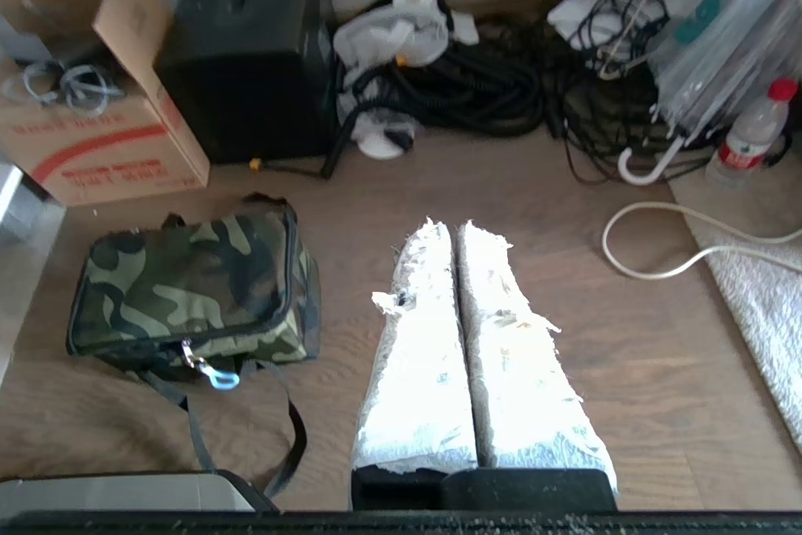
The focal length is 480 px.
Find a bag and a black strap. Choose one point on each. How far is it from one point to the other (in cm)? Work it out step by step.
Bag: at (196, 303), depth ≈ 66.0 cm
Black strap: at (166, 388), depth ≈ 67.6 cm
Offset in the image plane ≈ 13.1 cm
Depth offset = 67.6 - 66.0 = 1.6 cm
Distance = √(offset in the image plane² + depth offset²) = √(13.1² + 1.6²) = 13.2 cm
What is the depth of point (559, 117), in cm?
98.9
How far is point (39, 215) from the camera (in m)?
1.02
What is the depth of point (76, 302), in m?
0.68
